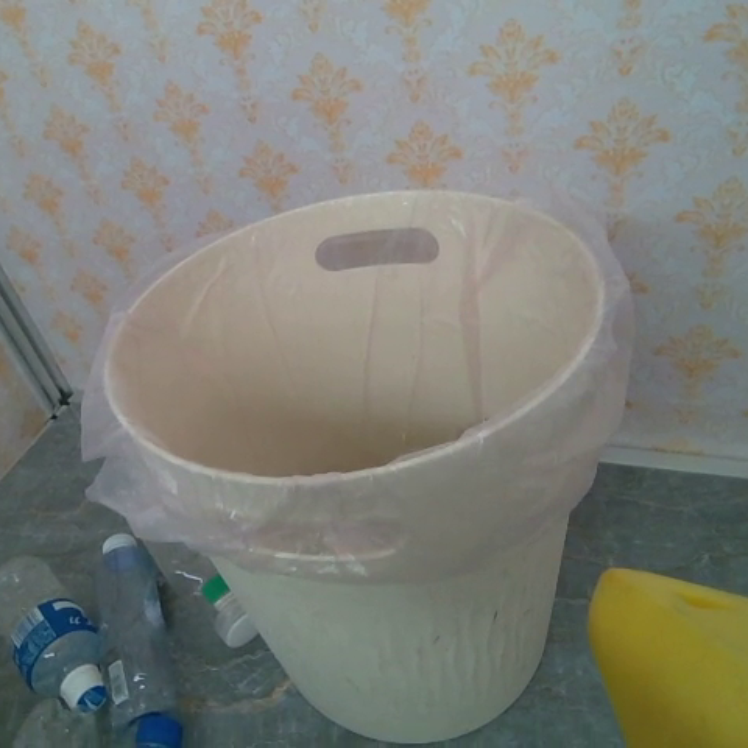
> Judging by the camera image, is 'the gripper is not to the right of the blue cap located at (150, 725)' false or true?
False.
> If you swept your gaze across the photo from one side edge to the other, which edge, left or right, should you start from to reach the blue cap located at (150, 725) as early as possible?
Left.
